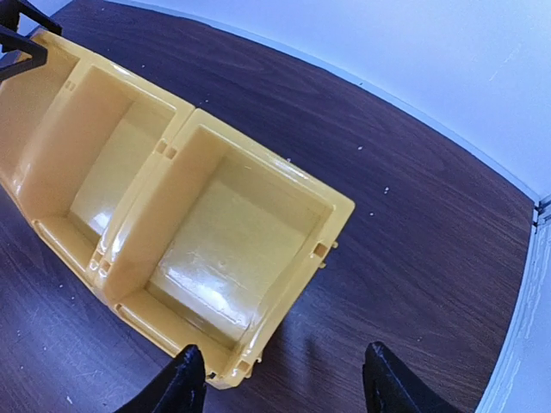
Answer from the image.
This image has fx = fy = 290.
<question>Which gripper-frame move puts the fingers right at the yellow bin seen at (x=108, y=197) (mm)?</question>
<answer>Left: 141mm, up: 8mm and forward: 131mm</answer>
